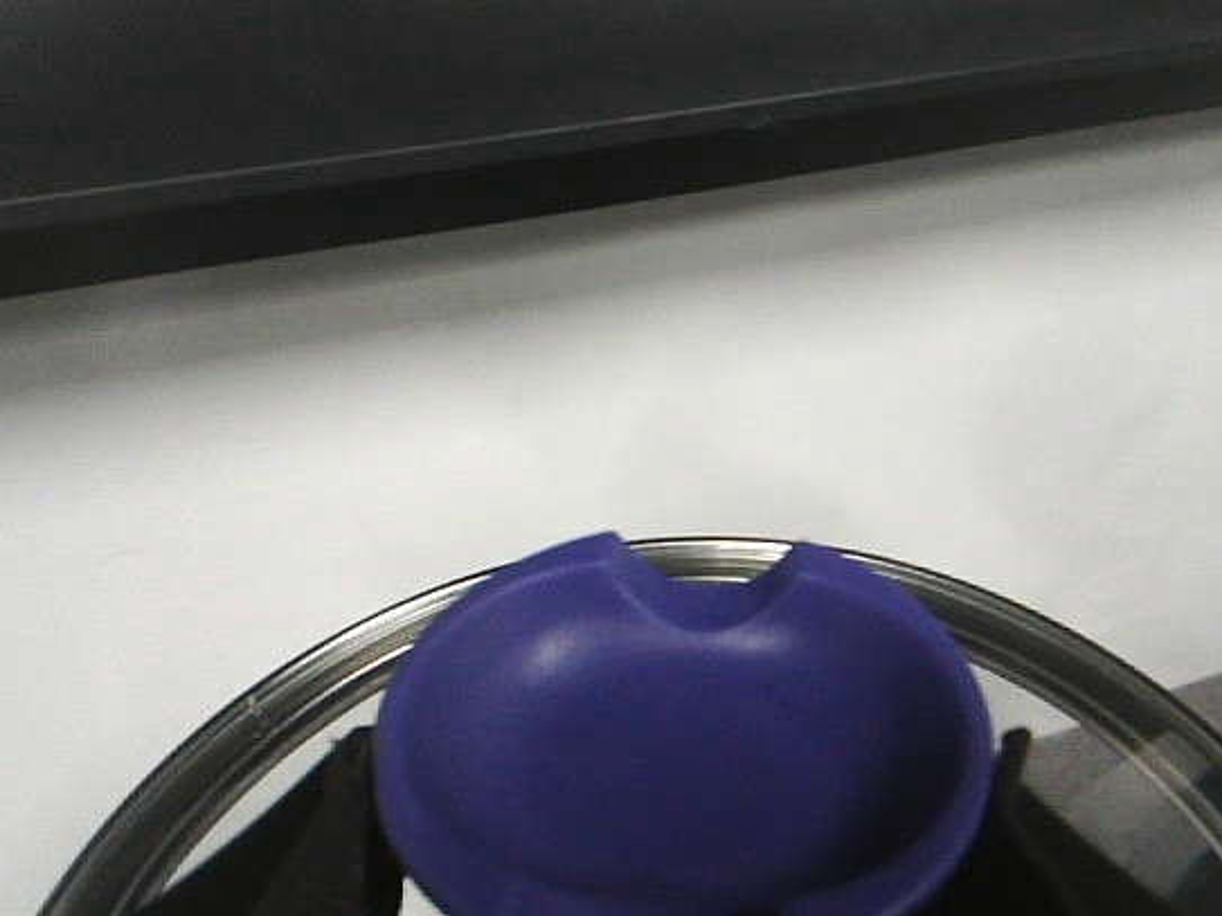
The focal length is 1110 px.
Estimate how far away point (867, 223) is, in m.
0.392
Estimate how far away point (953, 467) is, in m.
0.453
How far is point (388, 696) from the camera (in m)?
0.102
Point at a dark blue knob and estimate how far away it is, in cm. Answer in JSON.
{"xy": [669, 786], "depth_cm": 10.2}
